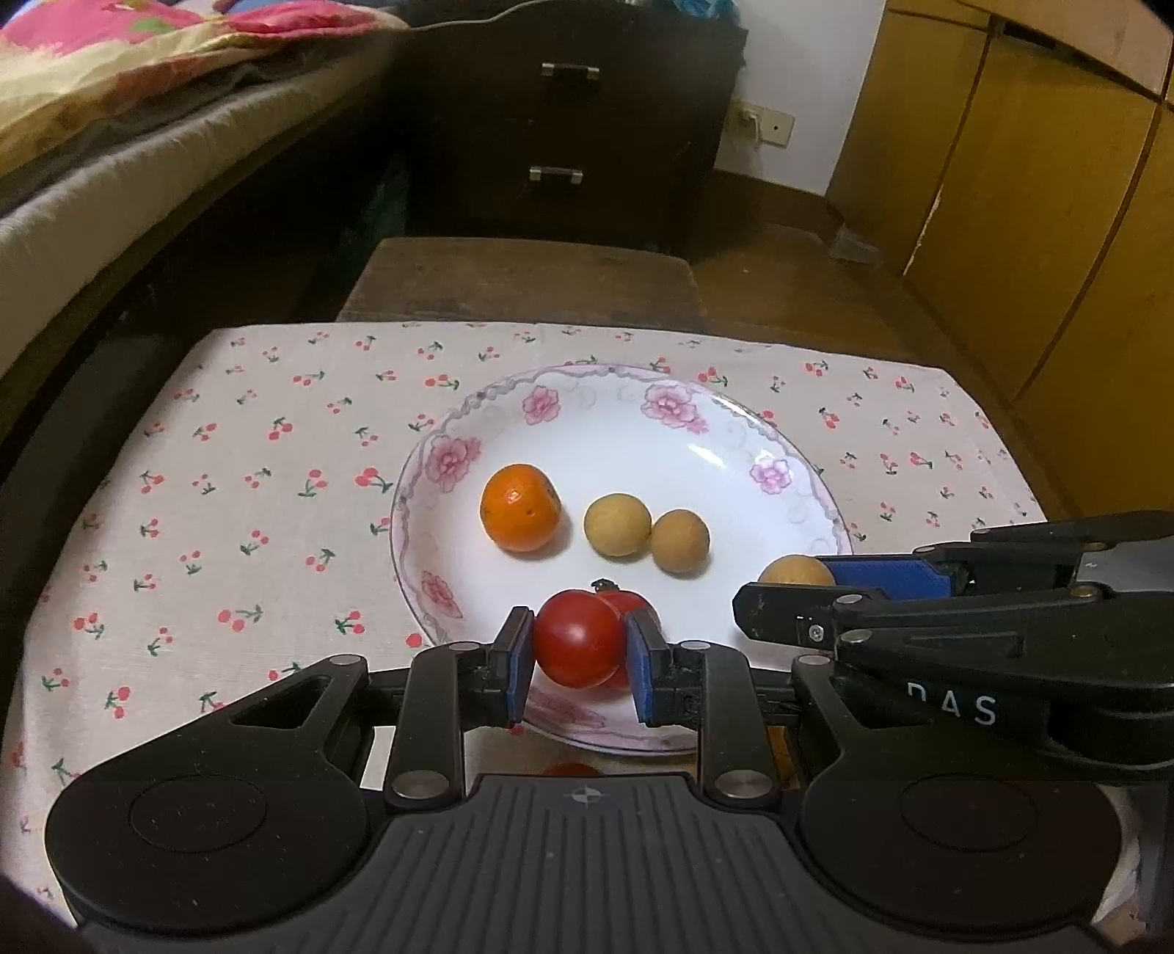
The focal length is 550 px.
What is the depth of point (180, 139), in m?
0.230
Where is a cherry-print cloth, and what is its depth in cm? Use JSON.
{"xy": [219, 514], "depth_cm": 21.6}
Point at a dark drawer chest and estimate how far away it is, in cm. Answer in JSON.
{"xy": [565, 110], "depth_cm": 75.6}
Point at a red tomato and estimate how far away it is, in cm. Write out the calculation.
Position in the image: (577, 638)
Edges: (579, 590), (579, 687)
Size in pixels = 687 - 590 = 97 px
Physical size ~ 2.7 cm
Depth = focal length * physical size / size in pixels = 550 * 2.7 / 97 = 15.3 cm
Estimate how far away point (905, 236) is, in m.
0.931
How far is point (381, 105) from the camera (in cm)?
65.0
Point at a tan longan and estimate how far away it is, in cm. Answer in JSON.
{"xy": [793, 571], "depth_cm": 17.4}
